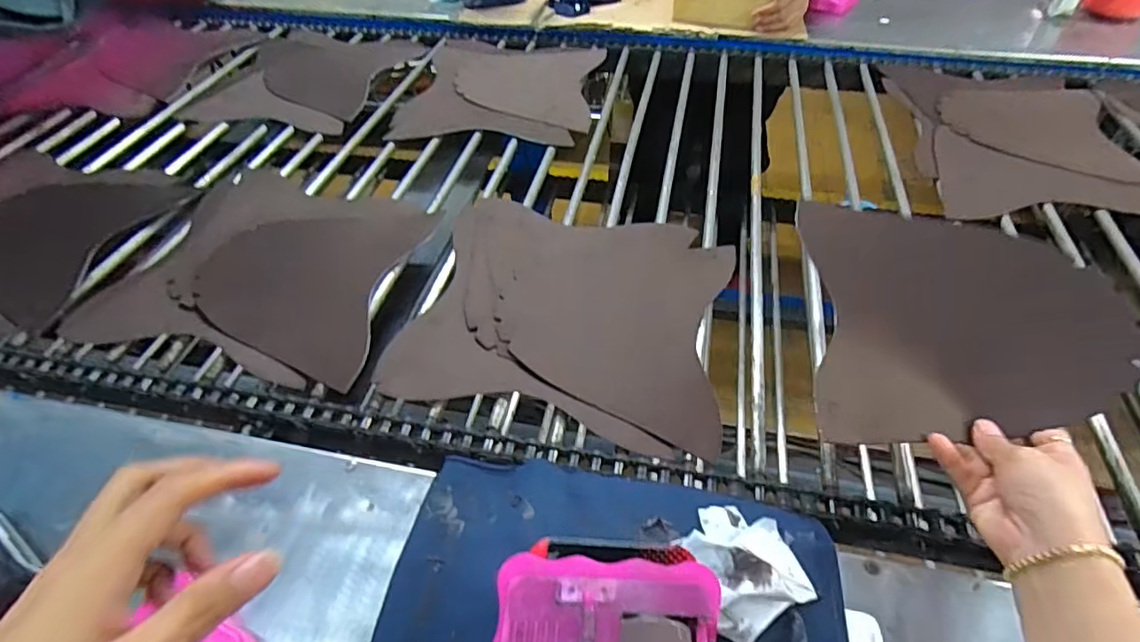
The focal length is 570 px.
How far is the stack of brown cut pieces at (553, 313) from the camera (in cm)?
60.5
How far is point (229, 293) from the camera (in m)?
0.646
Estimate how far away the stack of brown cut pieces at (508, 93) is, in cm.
93.1
